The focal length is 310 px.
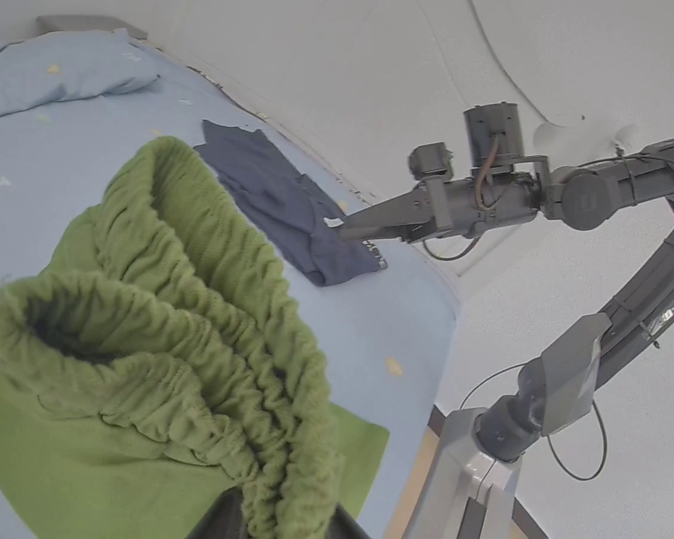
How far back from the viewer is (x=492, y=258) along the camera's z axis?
2.573 feet

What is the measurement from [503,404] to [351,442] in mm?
244

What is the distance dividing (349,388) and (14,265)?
1.427 feet

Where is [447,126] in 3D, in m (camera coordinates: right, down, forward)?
(0.271, -0.348, 0.735)

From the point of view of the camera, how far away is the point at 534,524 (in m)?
1.024

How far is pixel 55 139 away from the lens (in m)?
0.384

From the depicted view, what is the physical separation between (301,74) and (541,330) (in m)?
0.948

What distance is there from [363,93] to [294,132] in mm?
229

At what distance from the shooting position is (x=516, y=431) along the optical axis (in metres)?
0.369

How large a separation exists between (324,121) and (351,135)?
0.298 ft

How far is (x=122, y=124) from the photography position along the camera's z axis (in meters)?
0.508

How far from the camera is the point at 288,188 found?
1.991 feet

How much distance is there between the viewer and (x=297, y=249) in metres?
0.514

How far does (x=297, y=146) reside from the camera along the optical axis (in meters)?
0.864

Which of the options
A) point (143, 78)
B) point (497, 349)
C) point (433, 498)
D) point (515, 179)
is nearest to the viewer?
point (515, 179)

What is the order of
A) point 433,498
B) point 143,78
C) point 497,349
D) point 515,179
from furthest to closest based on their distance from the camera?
point 497,349 > point 143,78 > point 433,498 > point 515,179

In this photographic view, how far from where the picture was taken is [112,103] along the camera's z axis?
546 mm

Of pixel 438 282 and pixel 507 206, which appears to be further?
pixel 438 282

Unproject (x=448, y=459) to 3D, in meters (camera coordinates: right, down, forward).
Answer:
(0.174, 0.265, 0.395)

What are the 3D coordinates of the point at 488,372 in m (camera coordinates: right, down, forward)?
(0.471, 0.294, 0.887)

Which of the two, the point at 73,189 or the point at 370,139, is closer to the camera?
the point at 73,189

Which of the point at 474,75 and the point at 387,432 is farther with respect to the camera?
the point at 474,75

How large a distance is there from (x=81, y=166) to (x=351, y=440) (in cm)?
54.9
